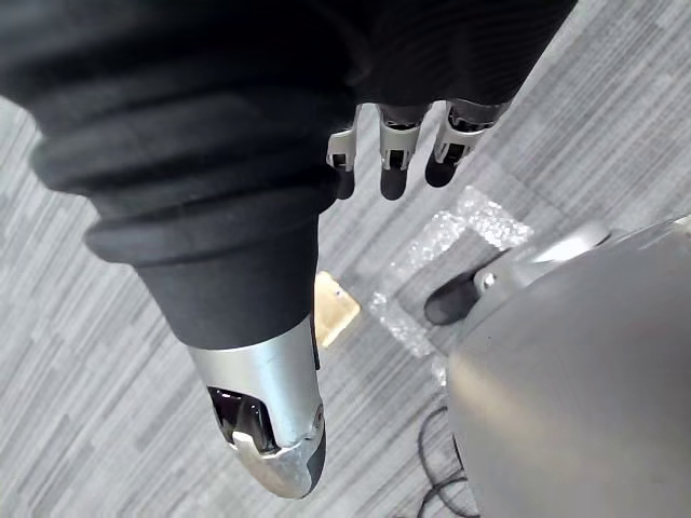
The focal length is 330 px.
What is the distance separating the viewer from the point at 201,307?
0.162 feet

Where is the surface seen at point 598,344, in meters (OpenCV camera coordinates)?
(0.099, 0.028, 0.123)

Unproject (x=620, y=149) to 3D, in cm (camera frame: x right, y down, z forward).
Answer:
(43.1, -18.4, 49.5)

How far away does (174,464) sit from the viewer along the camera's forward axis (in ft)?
2.56

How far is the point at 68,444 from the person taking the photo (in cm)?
90.5

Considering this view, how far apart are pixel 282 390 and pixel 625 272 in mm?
153

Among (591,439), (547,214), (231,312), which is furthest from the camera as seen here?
(547,214)

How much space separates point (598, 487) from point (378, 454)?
0.60 m

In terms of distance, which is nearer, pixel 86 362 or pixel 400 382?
pixel 400 382

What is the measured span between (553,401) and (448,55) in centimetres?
12.8

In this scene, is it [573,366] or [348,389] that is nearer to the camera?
[573,366]

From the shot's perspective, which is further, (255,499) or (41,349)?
(41,349)

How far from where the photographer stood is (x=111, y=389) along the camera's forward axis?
33.41 inches

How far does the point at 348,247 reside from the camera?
2.105 feet

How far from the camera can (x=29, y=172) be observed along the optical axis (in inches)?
37.63

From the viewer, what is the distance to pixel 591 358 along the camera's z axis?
12.3cm

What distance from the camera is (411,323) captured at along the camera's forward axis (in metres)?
0.60

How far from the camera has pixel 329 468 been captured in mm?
660

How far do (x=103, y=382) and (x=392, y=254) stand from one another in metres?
0.83

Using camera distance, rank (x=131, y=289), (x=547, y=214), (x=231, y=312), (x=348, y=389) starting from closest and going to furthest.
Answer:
(x=231, y=312), (x=547, y=214), (x=348, y=389), (x=131, y=289)

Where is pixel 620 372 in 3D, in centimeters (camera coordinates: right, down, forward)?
(9.7, 3.5, 11.1)

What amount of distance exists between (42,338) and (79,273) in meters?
0.25
